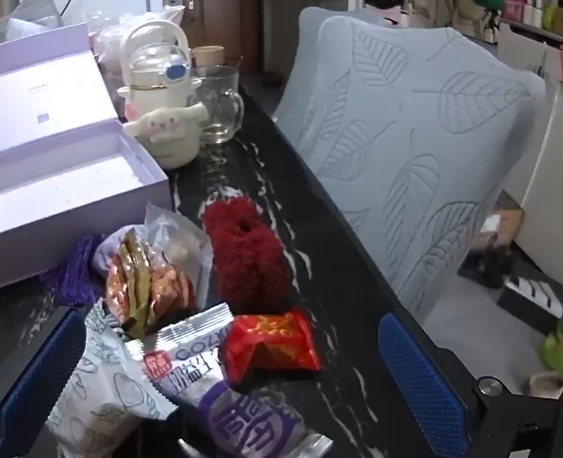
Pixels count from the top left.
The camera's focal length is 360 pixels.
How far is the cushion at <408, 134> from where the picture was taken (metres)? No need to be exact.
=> 0.45 m.
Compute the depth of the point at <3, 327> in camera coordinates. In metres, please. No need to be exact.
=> I'd estimate 0.23 m.
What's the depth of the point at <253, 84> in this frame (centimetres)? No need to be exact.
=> I'd estimate 361 cm.
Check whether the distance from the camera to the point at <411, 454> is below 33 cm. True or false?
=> True.
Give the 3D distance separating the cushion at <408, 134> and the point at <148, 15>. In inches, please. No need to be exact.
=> Roughly 20 in in a straight line.
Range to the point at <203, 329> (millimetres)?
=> Its depth is about 196 mm.
